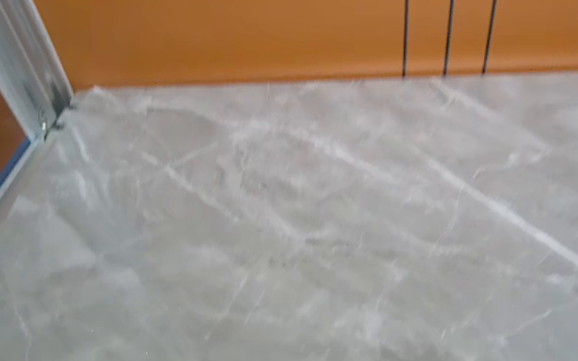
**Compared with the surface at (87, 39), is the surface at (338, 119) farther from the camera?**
No

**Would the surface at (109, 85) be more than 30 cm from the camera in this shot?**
Yes

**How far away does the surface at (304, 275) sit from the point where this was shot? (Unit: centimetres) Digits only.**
28.2

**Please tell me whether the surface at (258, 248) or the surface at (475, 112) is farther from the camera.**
surface at (475, 112)

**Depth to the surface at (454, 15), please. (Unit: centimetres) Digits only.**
42.5

